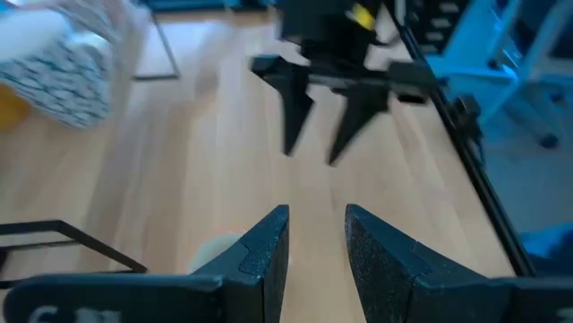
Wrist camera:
- Say whether the arm needs to shift left or right to align with the mug at (56, 66). Tell me briefly.
- The mug at (56, 66) is positioned to the gripper's left.
- tcp to the mug at (56, 66) along the approach axis, how far
(Unit: inches) Answer in a sentence.
- Ignoring sideways offset, the mug at (56, 66) is ahead of the fingertips along the gripper's axis by 7.8 in.
